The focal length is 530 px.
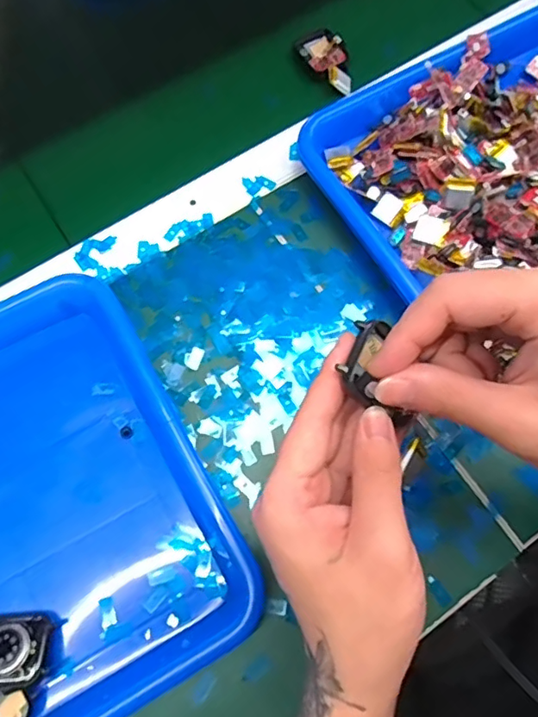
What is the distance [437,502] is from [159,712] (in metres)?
0.201

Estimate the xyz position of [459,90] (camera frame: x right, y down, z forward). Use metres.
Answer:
(0.138, -0.195, 0.388)

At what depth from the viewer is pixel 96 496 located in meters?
0.335

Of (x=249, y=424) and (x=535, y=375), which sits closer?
(x=535, y=375)

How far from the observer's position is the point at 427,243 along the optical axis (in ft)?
1.198

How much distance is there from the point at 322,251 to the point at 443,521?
7.91 inches

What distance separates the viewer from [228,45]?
652mm

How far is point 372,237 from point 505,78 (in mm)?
197

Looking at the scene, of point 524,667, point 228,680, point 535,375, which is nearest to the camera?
point 535,375

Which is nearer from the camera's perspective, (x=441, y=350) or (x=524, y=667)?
(x=441, y=350)

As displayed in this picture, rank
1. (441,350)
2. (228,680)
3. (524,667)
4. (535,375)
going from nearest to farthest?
(535,375)
(441,350)
(228,680)
(524,667)

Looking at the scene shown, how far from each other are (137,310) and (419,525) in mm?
234

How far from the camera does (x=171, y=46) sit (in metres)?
0.654

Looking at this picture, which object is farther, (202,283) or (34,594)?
(202,283)

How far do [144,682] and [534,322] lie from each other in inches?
10.86

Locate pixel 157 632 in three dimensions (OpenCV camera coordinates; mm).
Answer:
(-64, 158, 308)

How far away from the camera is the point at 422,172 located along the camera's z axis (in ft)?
1.243

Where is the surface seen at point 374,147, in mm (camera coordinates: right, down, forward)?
(79, -159, 401)

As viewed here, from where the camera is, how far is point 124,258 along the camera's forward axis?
15.15 inches

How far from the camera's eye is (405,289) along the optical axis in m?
0.348

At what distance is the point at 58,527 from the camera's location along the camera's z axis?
0.329m

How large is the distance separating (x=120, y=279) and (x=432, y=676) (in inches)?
14.51

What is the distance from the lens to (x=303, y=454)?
21.9 cm
